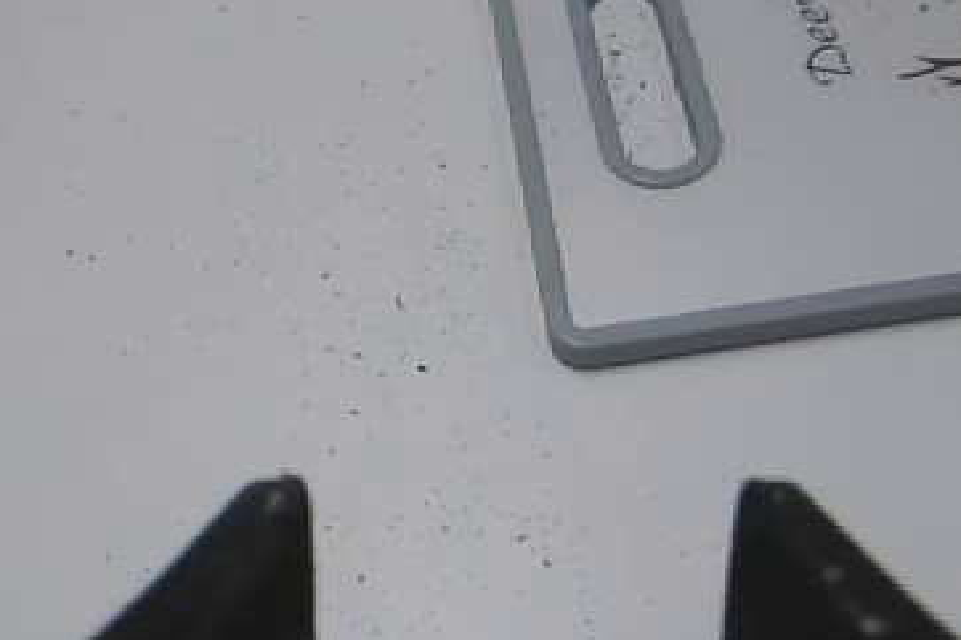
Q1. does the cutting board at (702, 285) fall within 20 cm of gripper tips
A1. nope

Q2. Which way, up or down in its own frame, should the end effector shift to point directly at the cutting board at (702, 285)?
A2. down

